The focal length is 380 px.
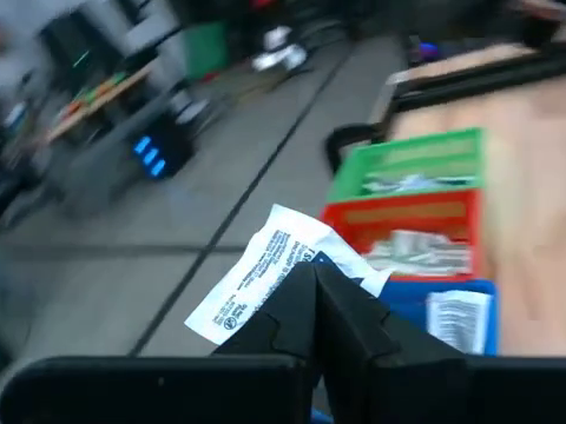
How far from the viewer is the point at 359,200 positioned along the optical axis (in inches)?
15.71

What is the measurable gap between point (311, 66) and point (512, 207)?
4.29 meters

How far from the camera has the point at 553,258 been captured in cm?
31.6

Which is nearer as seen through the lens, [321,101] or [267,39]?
[321,101]

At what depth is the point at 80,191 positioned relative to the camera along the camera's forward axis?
3.19 m

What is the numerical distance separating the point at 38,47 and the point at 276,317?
4339mm

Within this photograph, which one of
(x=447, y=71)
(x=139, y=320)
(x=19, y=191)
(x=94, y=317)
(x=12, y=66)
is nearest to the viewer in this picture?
(x=447, y=71)

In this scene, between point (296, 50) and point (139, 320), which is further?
point (296, 50)

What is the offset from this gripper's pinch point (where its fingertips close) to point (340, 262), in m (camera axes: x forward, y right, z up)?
(0.023, 0.011, 0.003)

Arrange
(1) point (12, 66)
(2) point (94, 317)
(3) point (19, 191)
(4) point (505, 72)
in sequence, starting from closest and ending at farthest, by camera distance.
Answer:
(4) point (505, 72)
(2) point (94, 317)
(1) point (12, 66)
(3) point (19, 191)

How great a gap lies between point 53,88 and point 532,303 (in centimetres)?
389.2

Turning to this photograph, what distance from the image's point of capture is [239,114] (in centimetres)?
410.9

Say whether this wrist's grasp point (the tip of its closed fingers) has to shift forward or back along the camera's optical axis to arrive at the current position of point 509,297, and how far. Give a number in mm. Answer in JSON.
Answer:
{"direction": "forward", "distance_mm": 197}

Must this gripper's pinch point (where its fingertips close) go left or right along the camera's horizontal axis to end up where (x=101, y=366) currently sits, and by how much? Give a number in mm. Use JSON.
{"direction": "left", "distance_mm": 26}

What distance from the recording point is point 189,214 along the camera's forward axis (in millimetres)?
2693

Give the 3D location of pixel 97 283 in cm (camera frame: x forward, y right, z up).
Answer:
(245.4, -120.7, -46.3)

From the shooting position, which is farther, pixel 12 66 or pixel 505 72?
pixel 12 66

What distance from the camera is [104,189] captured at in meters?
3.46

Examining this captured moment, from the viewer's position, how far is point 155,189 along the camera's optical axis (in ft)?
11.18

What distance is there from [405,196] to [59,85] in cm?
379.8

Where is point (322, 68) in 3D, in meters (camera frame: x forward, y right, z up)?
(4.130, 0.424, 1.543)

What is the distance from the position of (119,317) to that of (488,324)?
6.996 ft

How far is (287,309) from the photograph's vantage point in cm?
7.5

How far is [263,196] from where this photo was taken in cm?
246.2

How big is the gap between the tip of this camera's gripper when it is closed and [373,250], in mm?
287

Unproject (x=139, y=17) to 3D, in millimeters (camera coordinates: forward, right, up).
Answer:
(3927, -1482, 2017)

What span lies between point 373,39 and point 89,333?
3880mm
